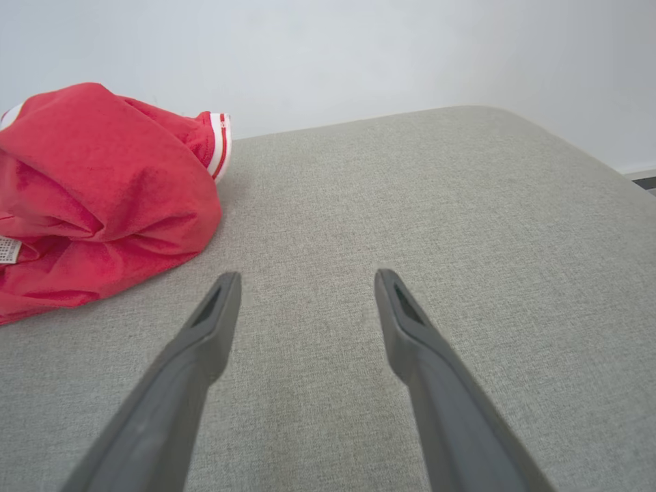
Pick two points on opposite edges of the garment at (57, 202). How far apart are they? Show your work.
Actual size ≈ 13.9 cm
Endpoints: (32, 96), (82, 304)
Size in pixels = √((82 − 32)² + (304 − 96)²) = 214 px
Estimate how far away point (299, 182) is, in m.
0.327
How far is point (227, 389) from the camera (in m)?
0.190
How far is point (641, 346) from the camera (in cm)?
18.7
